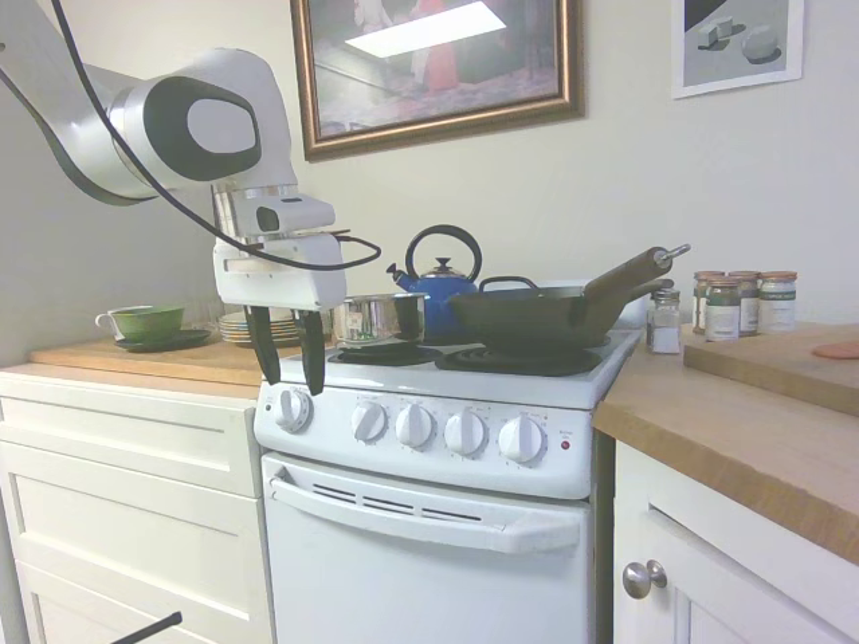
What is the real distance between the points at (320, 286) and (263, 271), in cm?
9.2
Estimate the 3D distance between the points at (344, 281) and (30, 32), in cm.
32.7
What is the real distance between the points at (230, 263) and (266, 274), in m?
0.074
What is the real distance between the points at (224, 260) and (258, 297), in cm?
7.3
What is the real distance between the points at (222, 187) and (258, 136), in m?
0.070
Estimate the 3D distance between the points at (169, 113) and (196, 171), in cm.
4.8
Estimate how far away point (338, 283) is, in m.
0.529
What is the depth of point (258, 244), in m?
0.549
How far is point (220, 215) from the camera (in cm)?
54.7
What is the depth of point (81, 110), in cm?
47.5
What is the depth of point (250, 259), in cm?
58.2
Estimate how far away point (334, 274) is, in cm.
52.5
